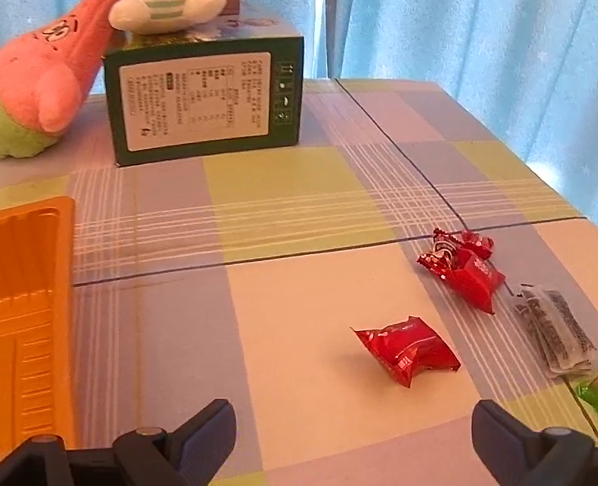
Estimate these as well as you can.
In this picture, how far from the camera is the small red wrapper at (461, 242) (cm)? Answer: ~40.3 cm
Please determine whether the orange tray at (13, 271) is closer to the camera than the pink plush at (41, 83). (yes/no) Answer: yes
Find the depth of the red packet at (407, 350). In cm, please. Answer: ~28.2 cm
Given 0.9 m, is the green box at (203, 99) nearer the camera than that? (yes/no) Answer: yes
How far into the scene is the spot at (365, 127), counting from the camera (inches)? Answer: ~23.3 in
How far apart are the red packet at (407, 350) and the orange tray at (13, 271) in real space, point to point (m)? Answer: ~0.299 m
